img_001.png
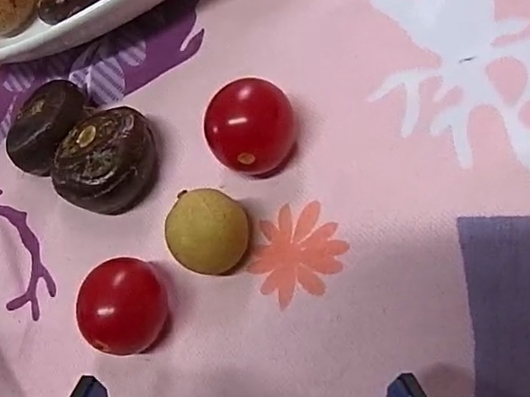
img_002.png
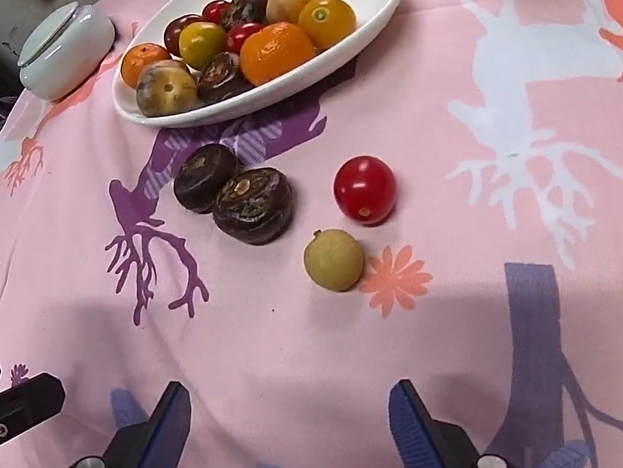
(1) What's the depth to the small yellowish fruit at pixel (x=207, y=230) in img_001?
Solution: 0.149 m.
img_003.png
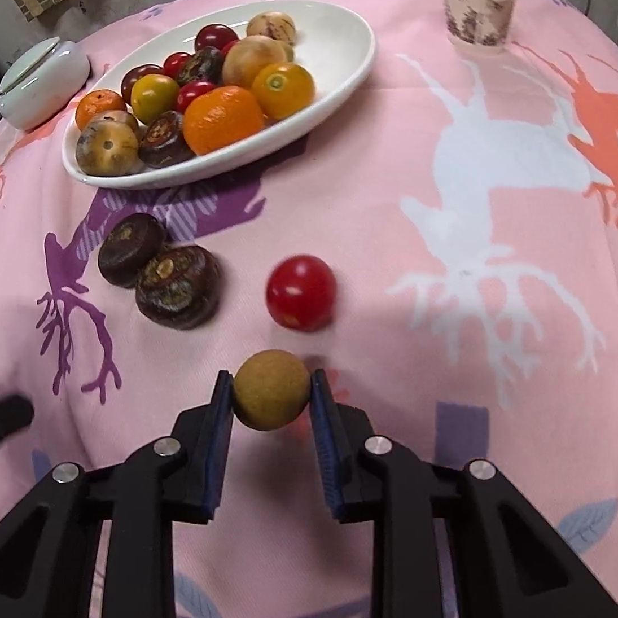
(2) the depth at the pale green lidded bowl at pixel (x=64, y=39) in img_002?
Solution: 0.340 m.
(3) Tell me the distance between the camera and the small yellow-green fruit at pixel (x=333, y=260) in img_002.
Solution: 0.167 m.
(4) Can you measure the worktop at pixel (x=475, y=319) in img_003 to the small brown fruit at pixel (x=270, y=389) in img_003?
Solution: 0.092 m.
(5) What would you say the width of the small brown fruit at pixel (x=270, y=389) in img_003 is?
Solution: 0.026 m.
